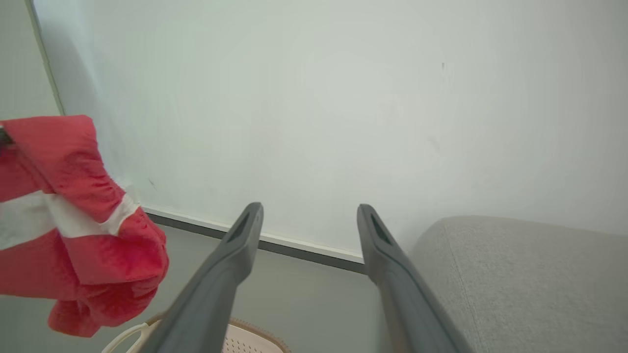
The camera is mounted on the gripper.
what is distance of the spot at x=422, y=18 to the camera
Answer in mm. 448 millimetres
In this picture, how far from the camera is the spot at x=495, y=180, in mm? 532 millimetres
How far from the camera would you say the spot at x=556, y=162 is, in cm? 47.9 centimetres
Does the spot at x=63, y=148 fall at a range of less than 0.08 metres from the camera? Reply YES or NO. NO
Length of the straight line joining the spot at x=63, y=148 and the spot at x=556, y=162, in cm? 78.3 centimetres
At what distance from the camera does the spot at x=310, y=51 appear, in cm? 53.2 centimetres
